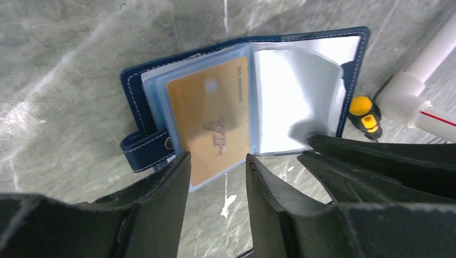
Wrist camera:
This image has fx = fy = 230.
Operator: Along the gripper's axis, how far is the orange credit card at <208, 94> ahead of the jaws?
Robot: 2.4 cm ahead.
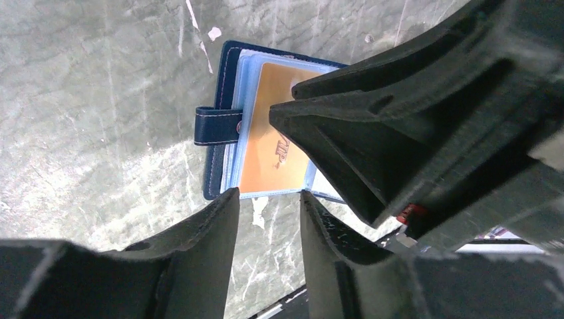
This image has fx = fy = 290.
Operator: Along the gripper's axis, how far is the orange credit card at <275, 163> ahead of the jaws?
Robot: 4.3 cm ahead.
